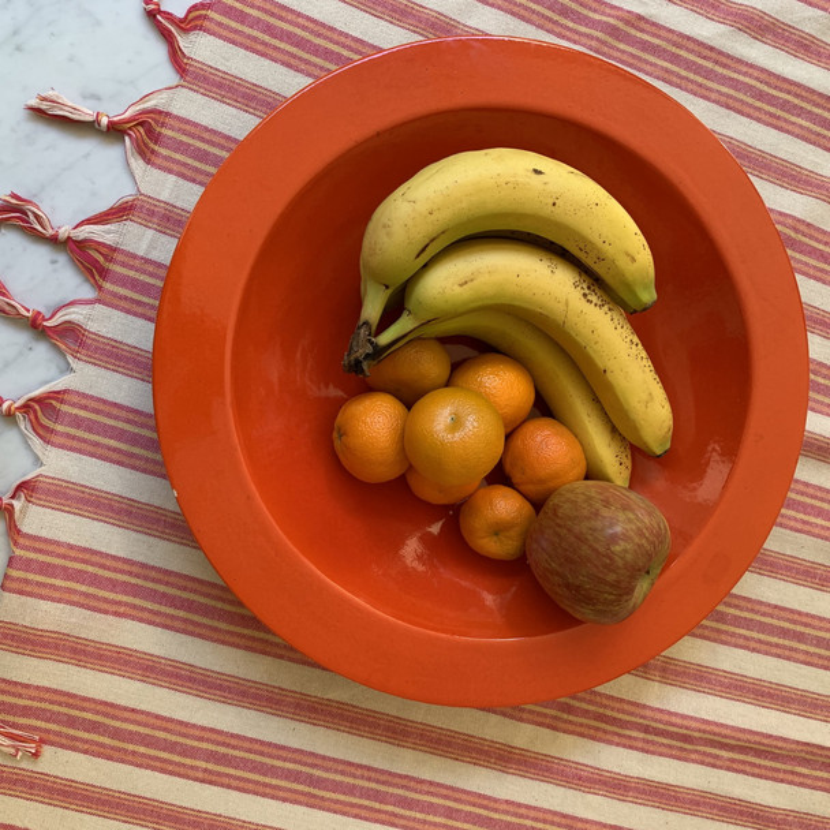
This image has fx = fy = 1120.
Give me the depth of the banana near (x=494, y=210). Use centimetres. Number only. 61.7
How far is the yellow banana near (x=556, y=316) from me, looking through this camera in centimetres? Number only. 64.0
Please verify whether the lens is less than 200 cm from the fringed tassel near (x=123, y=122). Yep.
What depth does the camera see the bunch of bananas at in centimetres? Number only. 63.5
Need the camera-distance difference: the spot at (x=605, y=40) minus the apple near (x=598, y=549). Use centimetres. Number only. 10.1
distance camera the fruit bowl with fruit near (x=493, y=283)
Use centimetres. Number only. 63.1
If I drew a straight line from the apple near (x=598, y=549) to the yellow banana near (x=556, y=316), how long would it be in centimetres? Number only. 13.5
